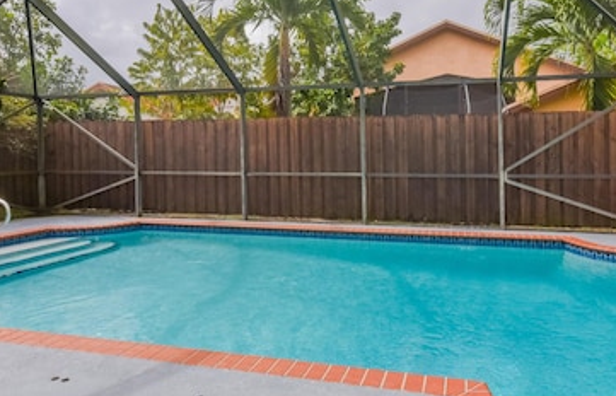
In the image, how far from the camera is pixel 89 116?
12.7 m

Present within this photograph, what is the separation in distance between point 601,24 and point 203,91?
21.4ft

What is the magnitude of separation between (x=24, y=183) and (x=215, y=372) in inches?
397

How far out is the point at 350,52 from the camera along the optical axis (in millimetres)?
8683

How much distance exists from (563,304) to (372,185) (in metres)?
4.63

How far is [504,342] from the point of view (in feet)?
15.1

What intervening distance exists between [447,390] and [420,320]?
2.50 m

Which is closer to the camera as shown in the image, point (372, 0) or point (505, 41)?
point (505, 41)

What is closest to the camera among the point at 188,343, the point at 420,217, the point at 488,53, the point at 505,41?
the point at 188,343

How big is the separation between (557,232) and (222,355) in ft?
21.3

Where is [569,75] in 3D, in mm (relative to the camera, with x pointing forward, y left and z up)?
(8306, -3674, 1713)

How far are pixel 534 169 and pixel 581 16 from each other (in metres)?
2.46

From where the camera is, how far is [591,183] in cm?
876

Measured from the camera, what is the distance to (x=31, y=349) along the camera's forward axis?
347 centimetres

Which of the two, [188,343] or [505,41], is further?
[505,41]

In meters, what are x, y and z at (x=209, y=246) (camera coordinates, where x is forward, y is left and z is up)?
(8.90, 1.53, -0.76)

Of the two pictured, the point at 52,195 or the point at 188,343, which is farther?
the point at 52,195

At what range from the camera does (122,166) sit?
11.5 meters

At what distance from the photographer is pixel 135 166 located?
1107cm

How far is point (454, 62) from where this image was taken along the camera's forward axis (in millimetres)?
18732

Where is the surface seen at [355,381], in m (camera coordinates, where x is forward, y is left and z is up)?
(2.97, -0.25, -0.95)

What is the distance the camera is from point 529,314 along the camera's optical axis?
5326 millimetres

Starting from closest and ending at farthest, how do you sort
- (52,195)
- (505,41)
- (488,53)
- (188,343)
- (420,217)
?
(188,343), (505,41), (420,217), (52,195), (488,53)
